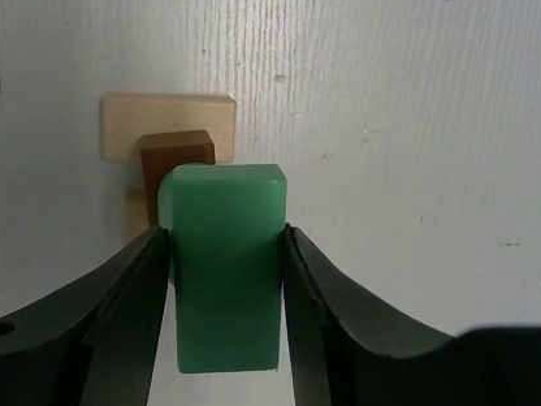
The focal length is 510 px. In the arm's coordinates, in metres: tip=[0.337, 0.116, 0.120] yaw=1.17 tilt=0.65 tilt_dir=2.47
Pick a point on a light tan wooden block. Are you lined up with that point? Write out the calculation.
Light tan wooden block: pixel (131, 116)
Going straight down, the gripper lands at: (224, 238)
Error right in the image ≈ -0.026 m
Error up in the image ≈ 0.024 m
Image right, in the arm's axes = (cos(yaw), sin(yaw)) = (cos(1.17), sin(1.17)) = (0.390, 0.921)
Image up, in the arm's axes = (-sin(yaw), cos(yaw)) = (-0.921, 0.390)
Move = error right · image right + error up · image up = -0.026 · (0.390, 0.921) + 0.024 · (-0.921, 0.390) = (-0.032, -0.015) m
New position = tip + move = (0.337, 0.116) + (-0.032, -0.015) = (0.305, 0.101) m
Distance to move = √((-0.032)² + (-0.015)²) = 0.035 m
Lined up (within 0.02 m)? 0.035 ≥ 0.02, so no
